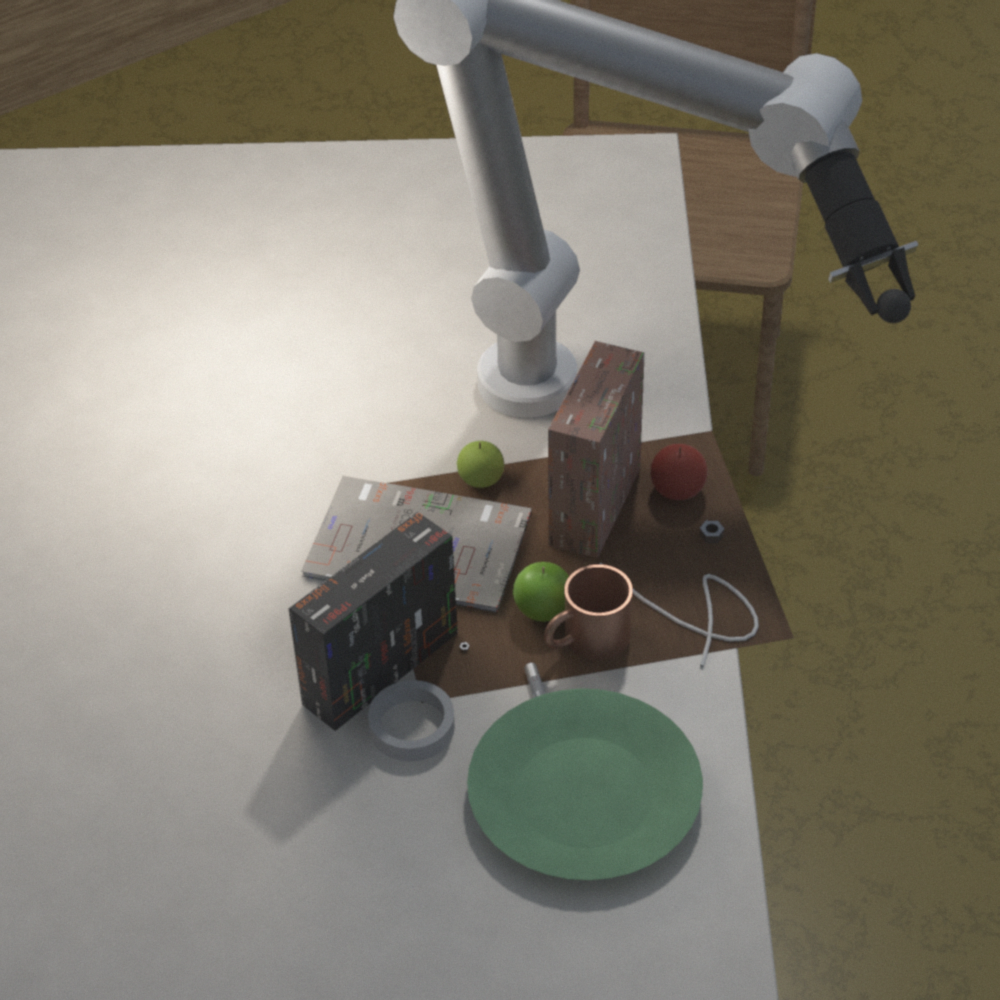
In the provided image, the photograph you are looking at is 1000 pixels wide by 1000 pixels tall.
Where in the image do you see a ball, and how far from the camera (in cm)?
(893, 306), 241.7 cm

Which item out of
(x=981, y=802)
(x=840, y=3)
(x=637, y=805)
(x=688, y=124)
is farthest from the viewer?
(x=840, y=3)

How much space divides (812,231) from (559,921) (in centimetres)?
240.2

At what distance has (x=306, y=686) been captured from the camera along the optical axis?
2.411 meters

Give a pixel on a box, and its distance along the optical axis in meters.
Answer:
[374, 620], 2.364 meters

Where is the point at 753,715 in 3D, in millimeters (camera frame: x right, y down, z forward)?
(417, 354, 3482)

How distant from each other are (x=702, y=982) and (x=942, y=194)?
8.559 feet

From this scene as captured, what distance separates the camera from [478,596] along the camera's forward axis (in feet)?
8.364

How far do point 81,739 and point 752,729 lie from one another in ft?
4.504

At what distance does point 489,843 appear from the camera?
7.587 ft

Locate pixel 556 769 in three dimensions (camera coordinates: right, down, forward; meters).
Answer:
(0.063, 0.302, 2.375)

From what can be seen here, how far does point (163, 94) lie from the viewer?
4731 mm

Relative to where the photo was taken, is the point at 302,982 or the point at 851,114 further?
the point at 851,114

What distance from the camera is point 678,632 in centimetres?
251.6

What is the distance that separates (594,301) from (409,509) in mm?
471

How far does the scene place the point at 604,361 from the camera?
255.2cm

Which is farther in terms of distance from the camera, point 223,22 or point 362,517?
point 223,22

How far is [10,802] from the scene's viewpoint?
2.364m

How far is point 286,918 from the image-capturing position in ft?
7.387
